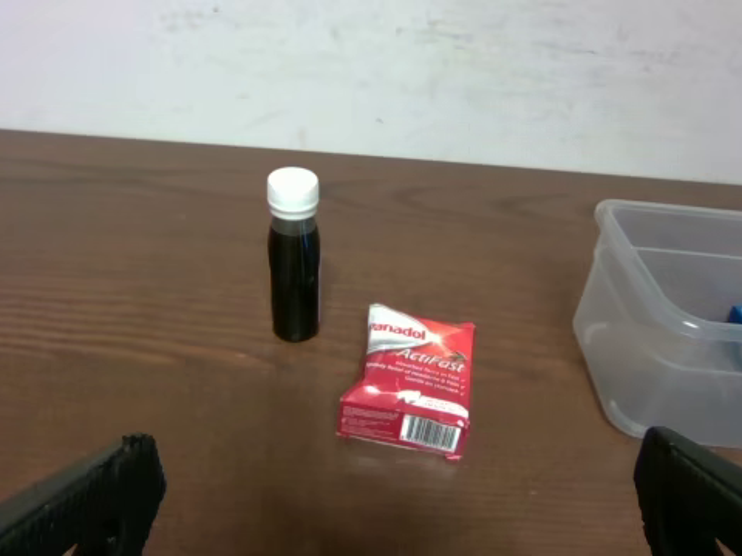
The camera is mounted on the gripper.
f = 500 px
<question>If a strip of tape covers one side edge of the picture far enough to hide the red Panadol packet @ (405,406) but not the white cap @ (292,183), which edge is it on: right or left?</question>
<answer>right</answer>
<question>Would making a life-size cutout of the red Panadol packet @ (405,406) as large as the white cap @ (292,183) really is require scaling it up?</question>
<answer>no</answer>
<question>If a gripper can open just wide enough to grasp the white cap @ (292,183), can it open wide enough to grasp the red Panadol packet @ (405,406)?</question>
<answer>no</answer>
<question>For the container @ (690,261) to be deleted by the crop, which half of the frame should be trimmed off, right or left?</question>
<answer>right</answer>
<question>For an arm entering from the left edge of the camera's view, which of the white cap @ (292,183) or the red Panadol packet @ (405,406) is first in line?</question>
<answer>the white cap</answer>
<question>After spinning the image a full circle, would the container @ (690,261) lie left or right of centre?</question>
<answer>right</answer>
